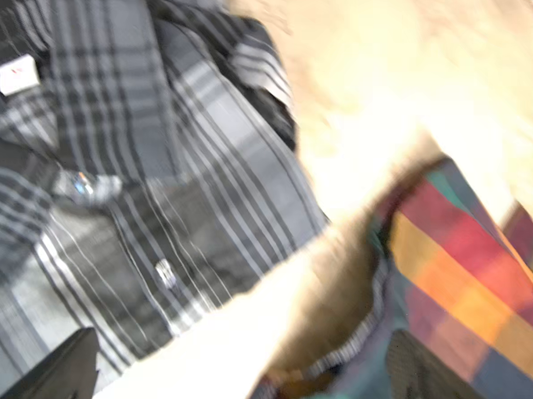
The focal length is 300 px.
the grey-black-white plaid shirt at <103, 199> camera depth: 7 inches.
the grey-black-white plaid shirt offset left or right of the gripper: Left by 3 inches.
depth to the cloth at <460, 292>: 10 inches.
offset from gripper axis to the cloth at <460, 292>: Right by 8 inches and down by 5 inches.
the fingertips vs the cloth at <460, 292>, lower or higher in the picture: Lower.
